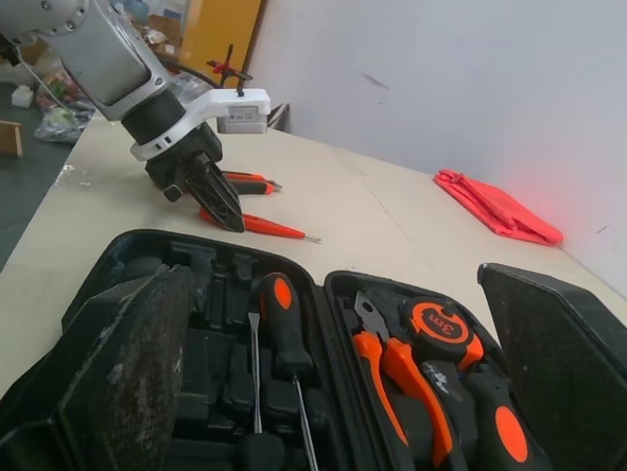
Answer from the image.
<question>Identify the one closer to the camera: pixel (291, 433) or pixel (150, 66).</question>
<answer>Should be pixel (291, 433).</answer>
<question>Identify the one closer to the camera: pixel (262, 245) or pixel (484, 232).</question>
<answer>Should be pixel (262, 245).</answer>
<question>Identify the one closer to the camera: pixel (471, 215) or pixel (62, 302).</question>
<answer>Should be pixel (62, 302).</answer>
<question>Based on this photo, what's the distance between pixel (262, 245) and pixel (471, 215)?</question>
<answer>Somewhere around 0.491 m.</answer>
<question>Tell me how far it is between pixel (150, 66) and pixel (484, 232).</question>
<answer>Somewhere around 0.567 m.</answer>
